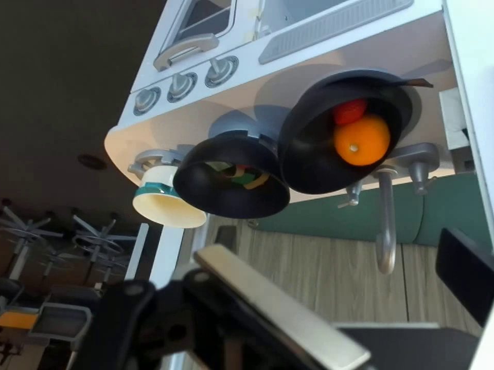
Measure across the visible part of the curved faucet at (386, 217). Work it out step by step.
Physical size: about 15.0 cm
Endpoints: (386, 171), (386, 273)
Size in the image = 273 - 171 = 102 px
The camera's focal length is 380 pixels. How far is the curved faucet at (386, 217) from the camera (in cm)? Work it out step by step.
Depth = focal length * physical size / size in the image = 380 * 15.0 / 102 = 55.9 cm
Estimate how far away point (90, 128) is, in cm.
252.0
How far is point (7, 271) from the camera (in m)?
4.039
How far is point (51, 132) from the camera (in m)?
2.612
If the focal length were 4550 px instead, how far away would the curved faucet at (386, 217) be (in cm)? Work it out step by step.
Depth = focal length * physical size / size in the image = 4550 * 15.0 / 102 = 669.1 cm
